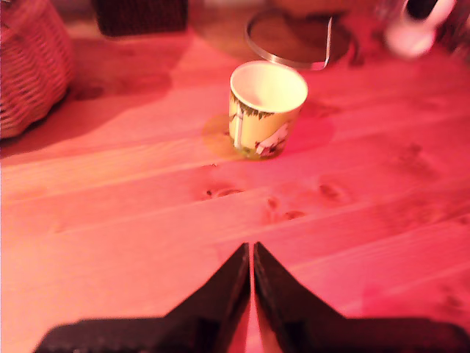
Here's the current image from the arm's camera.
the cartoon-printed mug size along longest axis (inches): 4.2
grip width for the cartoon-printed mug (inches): 2.9
